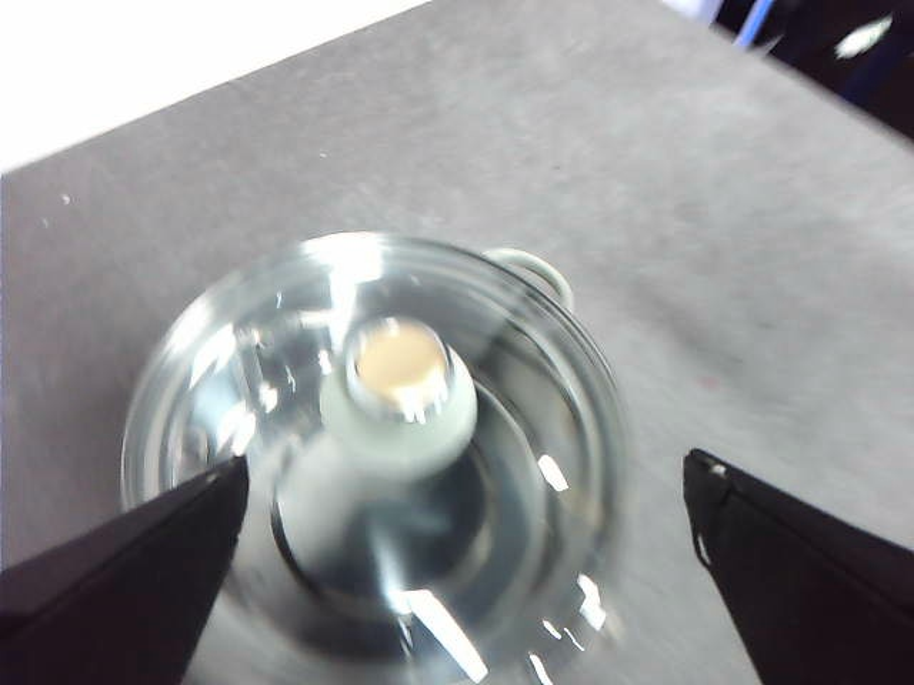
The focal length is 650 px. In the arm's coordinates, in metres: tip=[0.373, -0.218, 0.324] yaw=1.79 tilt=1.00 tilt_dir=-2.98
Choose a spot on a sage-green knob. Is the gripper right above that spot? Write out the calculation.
Sage-green knob: at (397, 393)
Where the gripper would land: (423, 672)
Gap right in the picture ≈ -0.019 m
Gap up in the picture ≈ 0.087 m
Picture right, in the arm's axes = (cos(yaw), sin(yaw)) = (cos(1.79), sin(1.79)) = (-0.217, 0.976)
Picture up, in the arm's axes = (-sin(yaw), cos(yaw)) = (-0.976, -0.217)
Move = gap right × picture right + gap up × picture up = -0.019 × (-0.217, 0.976) + 0.087 × (-0.976, -0.217) = (-0.081, -0.037) m
Target = tip + move = (0.373, -0.218) + (-0.081, -0.037) = (0.292, -0.255) m
Distance to move = √((-0.081)² + (-0.037)²) = 0.089 m
Lined up (within 0.02 m)? 0.089 ≥ 0.02, so no
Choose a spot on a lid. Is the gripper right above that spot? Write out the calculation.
Lid: at (373, 457)
Where the gripper would land: (423, 672)
Gap right in the picture ≈ -0.028 m
Gap up in the picture ≈ 0.071 m
Picture right, in the arm's axes = (cos(yaw), sin(yaw)) = (cos(1.79), sin(1.79)) = (-0.217, 0.976)
Picture up, in the arm's axes = (-sin(yaw), cos(yaw)) = (-0.976, -0.217)
Move = gap right × picture right + gap up × picture up = -0.028 × (-0.217, 0.976) + 0.071 × (-0.976, -0.217) = (-0.063, -0.043) m
Target = tip + move = (0.373, -0.218) + (-0.063, -0.043) = (0.310, -0.261) m
Distance to move = √((-0.063)² + (-0.043)²) = 0.076 m
Lined up (within 0.02 m)? 0.076 ≥ 0.02, so no
